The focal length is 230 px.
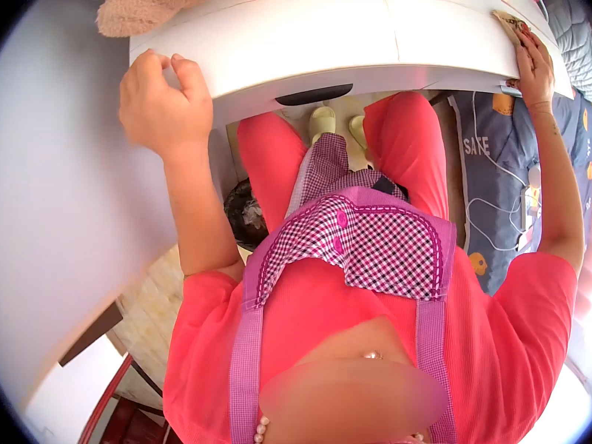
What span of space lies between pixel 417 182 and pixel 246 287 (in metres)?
0.336

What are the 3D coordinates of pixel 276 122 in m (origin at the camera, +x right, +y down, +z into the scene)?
(-0.039, -0.193, 0.415)

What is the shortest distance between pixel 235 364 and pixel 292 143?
1.267ft

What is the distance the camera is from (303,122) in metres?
0.860

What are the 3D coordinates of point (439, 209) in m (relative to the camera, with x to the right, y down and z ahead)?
(0.270, -0.022, 0.368)

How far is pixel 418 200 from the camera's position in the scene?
373mm

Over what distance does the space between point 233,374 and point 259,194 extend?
372 millimetres

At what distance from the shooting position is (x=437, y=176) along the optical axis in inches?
14.01

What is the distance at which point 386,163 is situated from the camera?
430 mm

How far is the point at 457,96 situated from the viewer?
2.035 ft

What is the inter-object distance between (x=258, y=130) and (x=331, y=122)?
0.471m

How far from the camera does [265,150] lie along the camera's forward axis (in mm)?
426

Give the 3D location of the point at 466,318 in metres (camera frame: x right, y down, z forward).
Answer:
(0.134, 0.078, 0.131)

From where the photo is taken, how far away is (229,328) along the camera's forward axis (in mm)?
195

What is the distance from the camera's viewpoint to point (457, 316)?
0.135 meters

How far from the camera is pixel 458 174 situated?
0.799 m

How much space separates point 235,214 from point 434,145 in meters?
0.632
